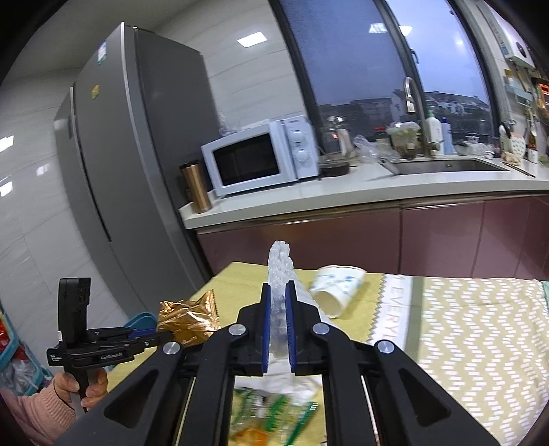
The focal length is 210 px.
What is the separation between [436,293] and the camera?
24.9 centimetres

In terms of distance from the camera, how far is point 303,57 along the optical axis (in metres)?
0.90

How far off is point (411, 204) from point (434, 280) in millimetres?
342

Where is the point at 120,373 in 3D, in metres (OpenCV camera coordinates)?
(-0.273, 0.239, 0.233)

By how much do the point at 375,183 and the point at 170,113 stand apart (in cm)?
82.9

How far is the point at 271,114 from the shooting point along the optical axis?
1000mm

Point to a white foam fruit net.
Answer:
[281, 271]

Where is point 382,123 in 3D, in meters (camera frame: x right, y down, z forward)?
(0.617, -0.657, 0.976)

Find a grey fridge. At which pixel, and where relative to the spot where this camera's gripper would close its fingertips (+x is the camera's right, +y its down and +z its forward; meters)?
(130, 154), offset (-0.511, -0.324, 0.440)

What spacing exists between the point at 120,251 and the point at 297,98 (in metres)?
1.19

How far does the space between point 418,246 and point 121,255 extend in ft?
4.13

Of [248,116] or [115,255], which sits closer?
[115,255]

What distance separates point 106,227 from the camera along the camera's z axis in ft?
2.58

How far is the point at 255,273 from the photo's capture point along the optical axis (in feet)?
1.48

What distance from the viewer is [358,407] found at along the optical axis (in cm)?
4.1

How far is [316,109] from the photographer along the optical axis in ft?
3.42

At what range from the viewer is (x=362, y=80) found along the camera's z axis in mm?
896

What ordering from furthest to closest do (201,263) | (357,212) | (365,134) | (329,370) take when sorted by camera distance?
(365,134)
(201,263)
(357,212)
(329,370)

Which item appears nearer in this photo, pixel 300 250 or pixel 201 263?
pixel 300 250
